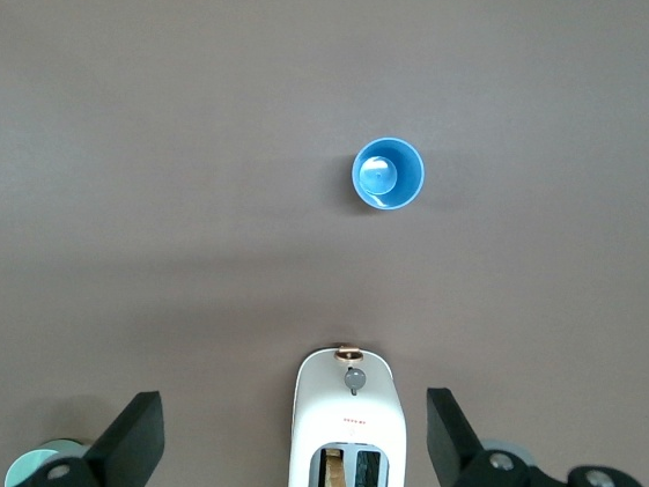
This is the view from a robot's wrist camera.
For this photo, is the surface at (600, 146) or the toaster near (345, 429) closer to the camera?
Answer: toaster near (345, 429)
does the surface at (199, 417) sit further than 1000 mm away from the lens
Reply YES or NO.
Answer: NO
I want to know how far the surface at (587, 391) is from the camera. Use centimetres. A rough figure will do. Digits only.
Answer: 66
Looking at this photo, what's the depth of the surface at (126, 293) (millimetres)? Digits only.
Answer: 648
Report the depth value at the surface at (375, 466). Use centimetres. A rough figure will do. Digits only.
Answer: 53
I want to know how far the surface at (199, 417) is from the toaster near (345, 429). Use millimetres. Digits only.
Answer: 279
